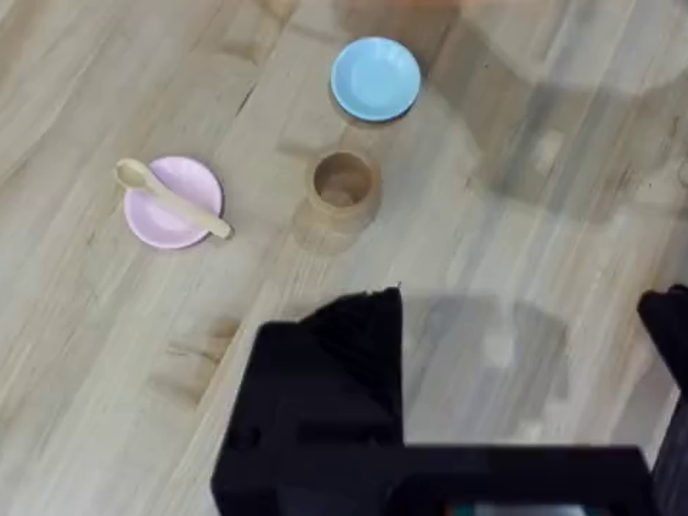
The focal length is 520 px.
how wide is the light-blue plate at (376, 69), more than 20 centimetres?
No

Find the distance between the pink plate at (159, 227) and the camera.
Depth: 43.7 centimetres.

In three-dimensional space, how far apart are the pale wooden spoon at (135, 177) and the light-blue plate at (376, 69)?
~22.6 centimetres

